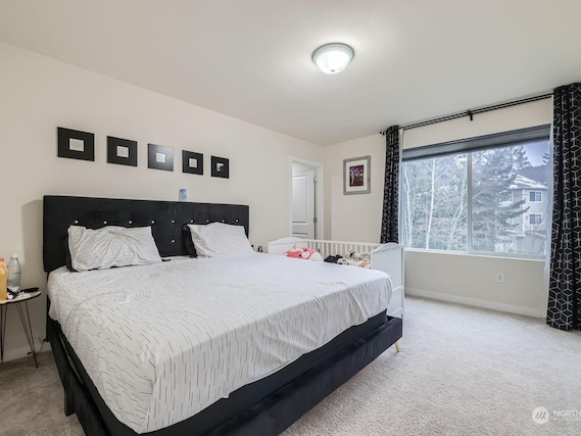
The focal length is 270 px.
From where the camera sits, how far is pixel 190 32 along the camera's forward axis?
6.42 feet

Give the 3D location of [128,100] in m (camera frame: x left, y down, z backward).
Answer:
(1.59, -1.15, -2.69)

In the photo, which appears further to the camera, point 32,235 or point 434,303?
point 434,303

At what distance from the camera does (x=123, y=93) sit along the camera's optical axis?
2.66 metres

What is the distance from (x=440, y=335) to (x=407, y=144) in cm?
261

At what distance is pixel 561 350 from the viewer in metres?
2.26

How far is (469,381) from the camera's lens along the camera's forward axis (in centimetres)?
184

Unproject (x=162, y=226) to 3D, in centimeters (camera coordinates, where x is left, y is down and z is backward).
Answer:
(130, 8, -281)

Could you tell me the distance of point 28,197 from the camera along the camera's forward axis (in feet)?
7.18

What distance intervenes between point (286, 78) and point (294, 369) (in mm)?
2404

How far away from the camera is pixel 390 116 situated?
360 centimetres

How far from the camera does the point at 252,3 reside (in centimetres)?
171

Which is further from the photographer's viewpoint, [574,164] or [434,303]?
[434,303]

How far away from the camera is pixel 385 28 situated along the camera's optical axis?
1.90 metres

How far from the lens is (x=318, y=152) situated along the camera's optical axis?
4.91m

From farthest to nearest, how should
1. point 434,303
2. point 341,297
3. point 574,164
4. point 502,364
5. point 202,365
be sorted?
point 434,303
point 574,164
point 502,364
point 341,297
point 202,365

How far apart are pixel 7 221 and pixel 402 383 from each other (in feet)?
10.2

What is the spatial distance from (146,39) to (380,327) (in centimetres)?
273

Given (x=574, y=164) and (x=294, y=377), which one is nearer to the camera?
(x=294, y=377)

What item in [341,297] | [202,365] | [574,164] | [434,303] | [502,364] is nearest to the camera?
[202,365]

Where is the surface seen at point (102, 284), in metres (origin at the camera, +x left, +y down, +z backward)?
(1.15, 0.41, -1.68)

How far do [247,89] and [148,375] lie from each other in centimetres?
266

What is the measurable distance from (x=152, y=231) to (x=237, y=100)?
5.51 feet
